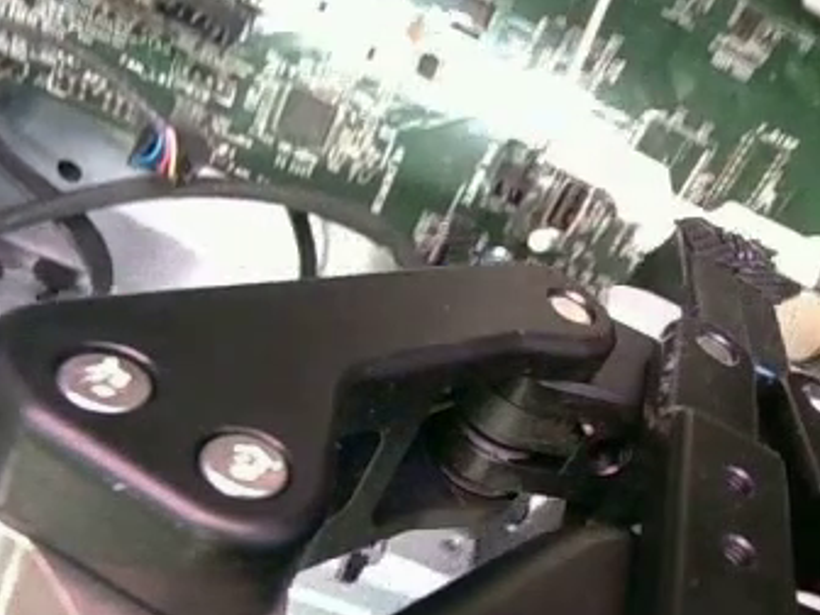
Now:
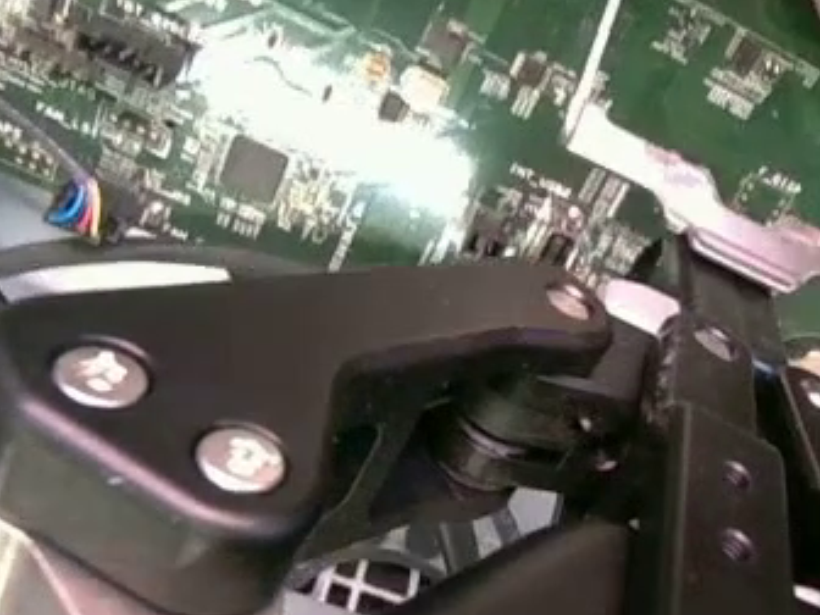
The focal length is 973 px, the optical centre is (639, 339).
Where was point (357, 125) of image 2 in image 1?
[397, 81]
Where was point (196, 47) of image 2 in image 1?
[257, 11]
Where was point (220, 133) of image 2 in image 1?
[278, 85]
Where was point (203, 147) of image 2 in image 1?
[263, 98]
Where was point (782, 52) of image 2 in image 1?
[781, 20]
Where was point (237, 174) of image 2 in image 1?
[293, 122]
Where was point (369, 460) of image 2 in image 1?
on the gripper
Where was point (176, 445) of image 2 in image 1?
on the gripper
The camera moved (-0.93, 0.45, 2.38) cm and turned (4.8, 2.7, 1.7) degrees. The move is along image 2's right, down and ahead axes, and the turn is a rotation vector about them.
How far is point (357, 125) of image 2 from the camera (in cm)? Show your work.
Same point in image 1: (397, 81)
Lens distortion: small
Corrected for the turn = (397, 81) rotated by (-4.8, -2.7, -1.7) degrees = (346, 172)
Disparity in y = 172 - 125 = 47 px
Pixels from centre = 172 - 339 = -167 px
Depth = (focal length × move down - pixels from centre × move ahead) / disparity = (973 × 0.45 - (-167) × 2.38) / 47 = (437.85 - (-397.46)) / 47 = 835.31 / 47 = 17.8 cm
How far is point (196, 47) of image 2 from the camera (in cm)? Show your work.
Same point in image 1: (257, 11)
Lens distortion: small
Corrected for the turn = (257, 11) rotated by (-4.8, -2.7, -1.7) degrees = (205, 106)
Disparity in y = 106 - 47 = 59 px
Pixels from centre = 106 - 339 = -233 px
Depth = (focal length × move down - pixels from centre × move ahead) / disparity = (973 × 0.45 - (-233) × 2.38) / 59 = (437.85 - (-554.54)) / 59 = 992.39 / 59 = 16.8 cm
